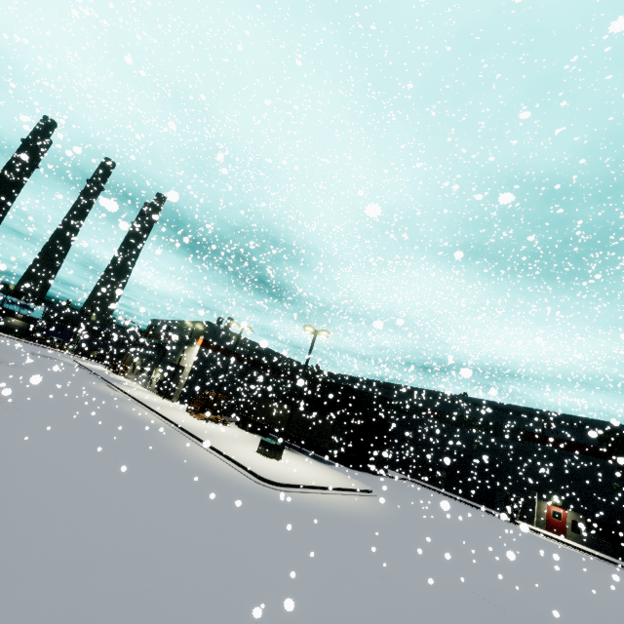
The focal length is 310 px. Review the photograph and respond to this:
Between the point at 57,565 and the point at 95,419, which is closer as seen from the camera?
the point at 57,565

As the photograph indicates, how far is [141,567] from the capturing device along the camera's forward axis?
6.75 m

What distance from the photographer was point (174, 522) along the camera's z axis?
9.20 metres

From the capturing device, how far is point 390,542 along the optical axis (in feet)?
43.7

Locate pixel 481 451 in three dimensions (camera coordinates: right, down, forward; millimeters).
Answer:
(18756, 15513, 34594)

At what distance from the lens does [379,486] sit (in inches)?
1047

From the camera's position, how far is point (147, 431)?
1980 centimetres

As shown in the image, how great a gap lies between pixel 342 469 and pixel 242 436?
994 centimetres

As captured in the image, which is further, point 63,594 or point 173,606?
point 173,606

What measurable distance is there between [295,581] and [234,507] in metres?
4.48

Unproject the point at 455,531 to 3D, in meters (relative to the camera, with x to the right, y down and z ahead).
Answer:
(8.69, 13.28, 18.84)

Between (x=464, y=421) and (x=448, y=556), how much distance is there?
103ft

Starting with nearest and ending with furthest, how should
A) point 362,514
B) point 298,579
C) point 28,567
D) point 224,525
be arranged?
1. point 28,567
2. point 298,579
3. point 224,525
4. point 362,514

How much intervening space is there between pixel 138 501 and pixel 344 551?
7108 mm

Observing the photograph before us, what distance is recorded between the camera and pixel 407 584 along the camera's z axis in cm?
989

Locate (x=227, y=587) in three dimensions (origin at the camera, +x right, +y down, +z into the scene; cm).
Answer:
(-189, 618, 700)

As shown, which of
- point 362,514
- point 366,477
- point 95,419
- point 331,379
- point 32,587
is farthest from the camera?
point 331,379

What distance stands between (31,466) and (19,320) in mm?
95700

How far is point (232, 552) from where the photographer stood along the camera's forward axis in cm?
854

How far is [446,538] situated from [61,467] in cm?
1811

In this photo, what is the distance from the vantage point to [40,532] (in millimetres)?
6855

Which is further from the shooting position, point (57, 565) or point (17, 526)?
point (17, 526)

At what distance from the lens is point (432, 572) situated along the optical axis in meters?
11.5
